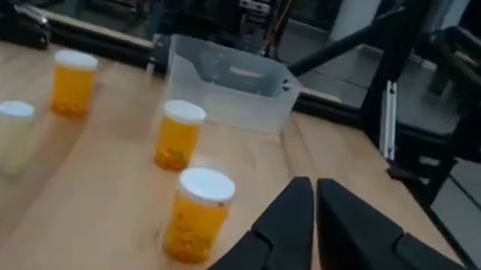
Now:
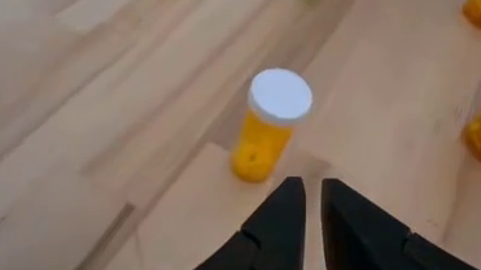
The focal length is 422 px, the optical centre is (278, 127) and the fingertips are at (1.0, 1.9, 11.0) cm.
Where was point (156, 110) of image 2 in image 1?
out of view
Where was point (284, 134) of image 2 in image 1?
out of view
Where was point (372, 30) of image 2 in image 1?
[75, 191]
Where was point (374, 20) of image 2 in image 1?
[76, 183]
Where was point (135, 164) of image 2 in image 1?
out of view
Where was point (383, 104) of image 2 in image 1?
[90, 243]
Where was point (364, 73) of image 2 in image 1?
[71, 224]
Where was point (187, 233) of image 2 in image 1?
out of view
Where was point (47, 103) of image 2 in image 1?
out of view
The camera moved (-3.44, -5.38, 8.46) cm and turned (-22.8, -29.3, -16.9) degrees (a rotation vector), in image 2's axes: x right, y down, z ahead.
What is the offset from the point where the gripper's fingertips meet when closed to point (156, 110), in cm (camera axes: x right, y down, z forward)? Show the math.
Same point in image 1: out of view, so can't triangulate
Depth ≈ 22.5 cm
Right of the camera = (x - centre x) · depth / focal length = (156 - 278) · 22.5 / 422 = -6.5 cm
Down from the camera = (y - centre y) · depth / focal length = (110 - 127) · 22.5 / 422 = -0.9 cm
From the fingertips = (right, down, depth) - fingertips = (-6.5, -0.9, 22.5) - (1.0, 1.9, 11.0) = (-7.5, -2.8, 11.5) cm
Between the fingers? no
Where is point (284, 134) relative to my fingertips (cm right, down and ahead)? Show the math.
Same point in image 1: out of view, so can't triangulate
Depth ≈ 18.0 cm
Right of the camera = (x - centre x) · depth / focal length = (284 - 278) · 18.0 / 422 = 0.3 cm
Down from the camera = (y - centre y) · depth / focal length = (134 - 127) · 18.0 / 422 = 0.3 cm
From the fingertips = (right, down, depth) - fingertips = (0.3, 0.3, 18.0) - (1.0, 1.9, 11.0) = (-0.7, -1.6, 7.0) cm
Between the fingers? no
